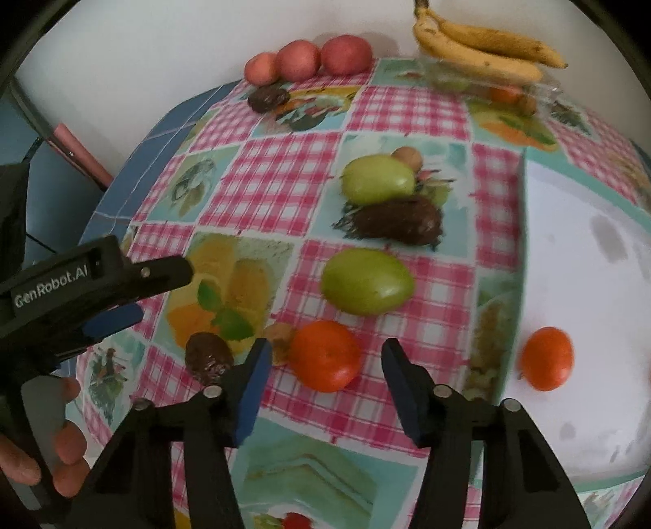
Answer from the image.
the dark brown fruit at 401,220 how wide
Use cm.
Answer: 2.6 centimeters
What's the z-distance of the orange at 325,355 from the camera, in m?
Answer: 0.121 meters
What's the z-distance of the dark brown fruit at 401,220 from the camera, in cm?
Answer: 14.0 centimeters
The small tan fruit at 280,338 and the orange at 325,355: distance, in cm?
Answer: 3.1 centimeters
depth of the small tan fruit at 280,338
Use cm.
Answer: 13.8 centimeters
